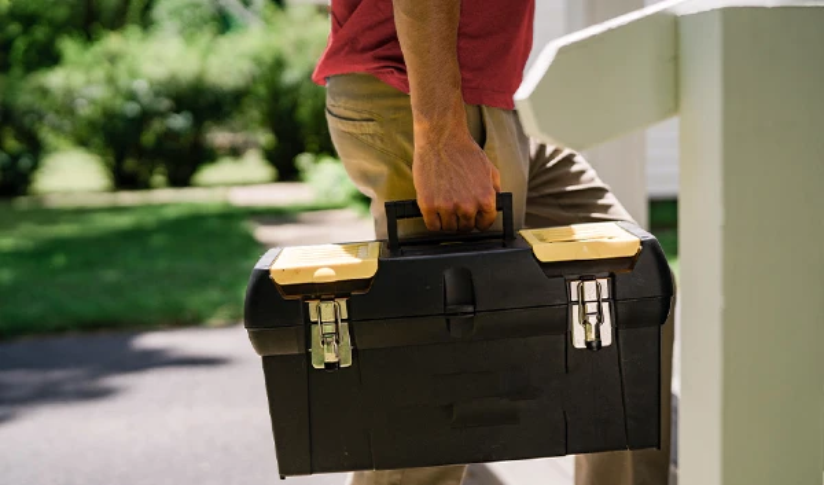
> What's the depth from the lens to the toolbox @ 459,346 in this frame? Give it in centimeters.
170.1
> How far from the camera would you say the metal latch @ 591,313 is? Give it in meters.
1.696
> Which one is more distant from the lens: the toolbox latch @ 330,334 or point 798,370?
toolbox latch @ 330,334
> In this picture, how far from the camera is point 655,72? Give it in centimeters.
140.9
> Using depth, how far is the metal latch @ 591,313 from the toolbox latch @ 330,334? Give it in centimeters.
29.8
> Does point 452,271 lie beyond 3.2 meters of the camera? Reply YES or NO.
NO
